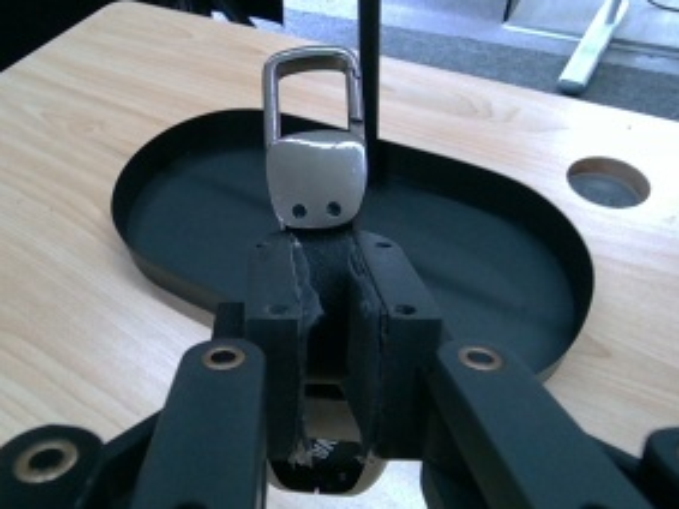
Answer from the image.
(1) Please estimate how far the surface at (668, 90) lies from the black oval tray at (488, 258).
Solution: 143.4 cm.
(2) What is the true 3D distance from the surface at (529, 114) to the surface at (471, 56)?
Solution: 129.4 cm.
(3) Checking: how far is the surface at (634, 70) from my camera right now?
Solution: 151.7 cm.
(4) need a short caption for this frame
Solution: Gripper holding a keychain over a desk
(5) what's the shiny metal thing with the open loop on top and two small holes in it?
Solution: It looks like a metal keychain clasp with a carabiner-style loop.
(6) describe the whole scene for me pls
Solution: A black two-finger gripper is holding a keychain with a shiny metal clip above a light wood-grain table. A dark, rounded tray with a low rim sits on the table behind it, and there's a round hole in the tabletop to the right. Grey flooring and a pale furniture leg are visible in the background.
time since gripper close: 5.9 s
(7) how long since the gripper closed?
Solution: It's been 5.9 s since the gripper closed.
